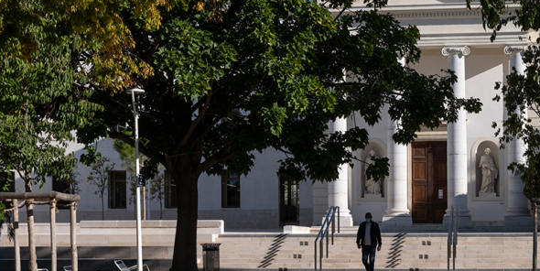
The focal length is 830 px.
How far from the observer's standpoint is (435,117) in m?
18.9

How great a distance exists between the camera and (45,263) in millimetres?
27370

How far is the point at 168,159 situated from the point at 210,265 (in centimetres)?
377

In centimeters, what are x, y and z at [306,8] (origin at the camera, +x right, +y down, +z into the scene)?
(75, -264, 1735)

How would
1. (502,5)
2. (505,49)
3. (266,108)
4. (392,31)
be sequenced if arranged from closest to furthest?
(502,5), (266,108), (392,31), (505,49)

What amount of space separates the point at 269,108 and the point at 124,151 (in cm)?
2257

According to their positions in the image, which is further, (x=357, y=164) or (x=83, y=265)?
(x=357, y=164)

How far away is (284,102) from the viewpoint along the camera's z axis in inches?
663

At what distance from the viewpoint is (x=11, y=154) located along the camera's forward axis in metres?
16.9

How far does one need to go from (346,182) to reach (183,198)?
54.7ft

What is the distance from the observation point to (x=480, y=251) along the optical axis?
27.8 metres

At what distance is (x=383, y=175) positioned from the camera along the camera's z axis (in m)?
19.4

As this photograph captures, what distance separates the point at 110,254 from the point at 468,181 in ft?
57.3

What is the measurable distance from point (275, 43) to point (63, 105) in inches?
183

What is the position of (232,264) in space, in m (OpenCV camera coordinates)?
(-1.29, 4.37, 28.53)

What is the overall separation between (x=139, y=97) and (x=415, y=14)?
17853 millimetres

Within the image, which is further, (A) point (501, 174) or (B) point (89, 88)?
(A) point (501, 174)

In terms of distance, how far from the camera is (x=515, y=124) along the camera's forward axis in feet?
65.8

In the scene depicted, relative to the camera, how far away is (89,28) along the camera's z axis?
11.7m

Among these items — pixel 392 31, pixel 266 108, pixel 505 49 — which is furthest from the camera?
pixel 505 49

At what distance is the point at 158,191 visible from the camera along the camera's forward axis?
1614 inches

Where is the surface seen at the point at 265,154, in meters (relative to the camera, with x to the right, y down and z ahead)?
(-0.21, 0.93, 41.73)

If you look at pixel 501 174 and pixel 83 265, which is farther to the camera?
pixel 501 174
